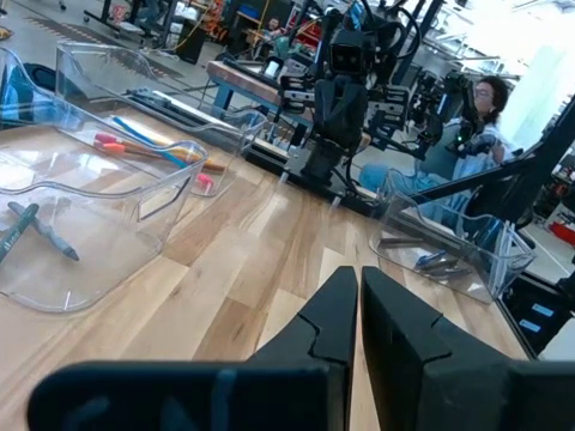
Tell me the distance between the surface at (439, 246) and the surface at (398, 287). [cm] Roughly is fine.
70 cm

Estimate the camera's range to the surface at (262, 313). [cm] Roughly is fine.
37 cm

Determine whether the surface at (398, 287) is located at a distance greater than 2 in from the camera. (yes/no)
yes

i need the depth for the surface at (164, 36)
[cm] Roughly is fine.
422 cm

